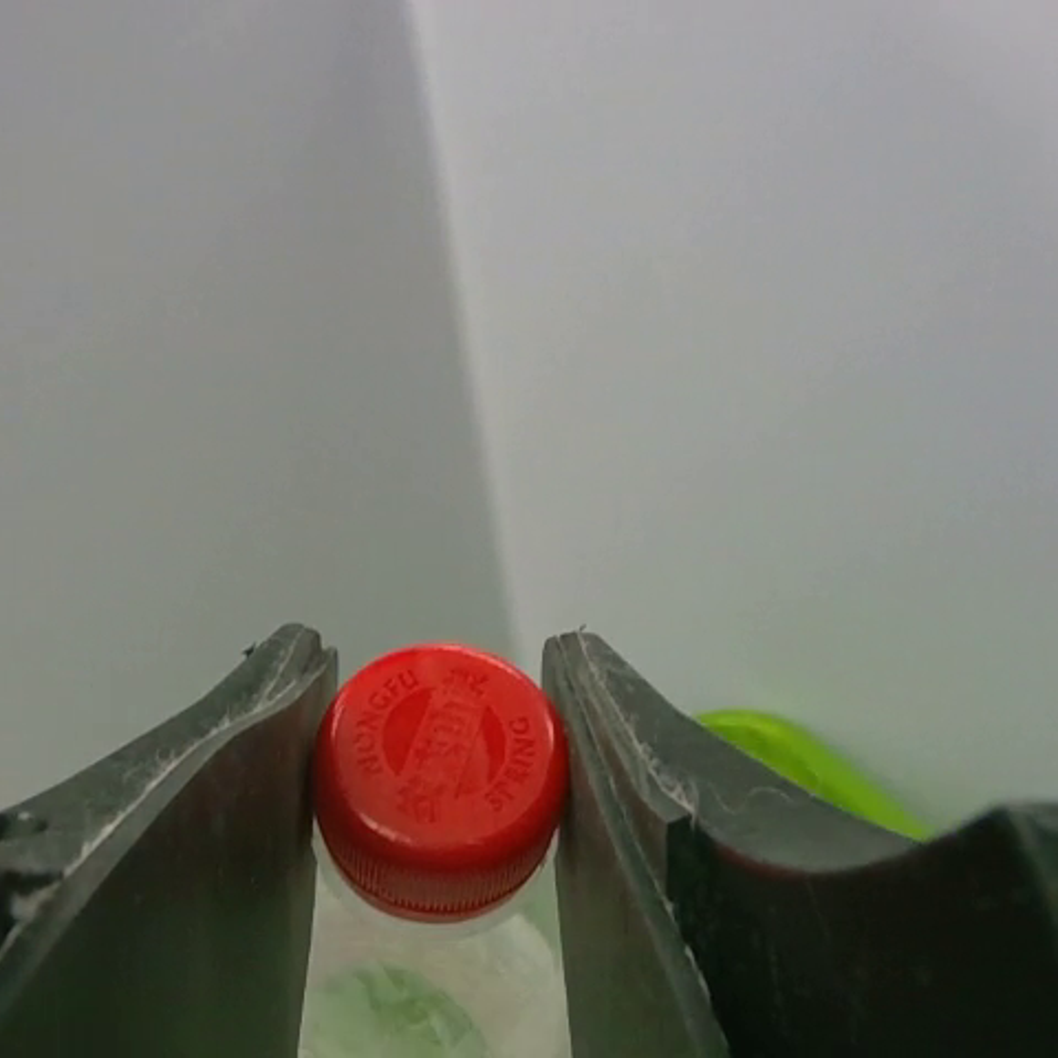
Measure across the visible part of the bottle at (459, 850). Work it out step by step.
Real size ≈ 2.8 cm
Edges: (316, 850), (549, 850)
Size in the image = 549 − 316 = 233 px
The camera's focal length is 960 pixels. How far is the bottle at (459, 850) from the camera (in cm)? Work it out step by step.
Depth = focal length × real size ÷ size in the image = 960 × 2.8 ÷ 233 = 11.5 cm
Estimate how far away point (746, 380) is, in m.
0.501
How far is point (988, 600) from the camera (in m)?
0.417
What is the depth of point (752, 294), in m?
0.483
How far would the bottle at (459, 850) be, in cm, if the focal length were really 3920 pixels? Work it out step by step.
Depth = focal length × real size ÷ size in the image = 3920 × 2.8 ÷ 233 = 47.1 cm
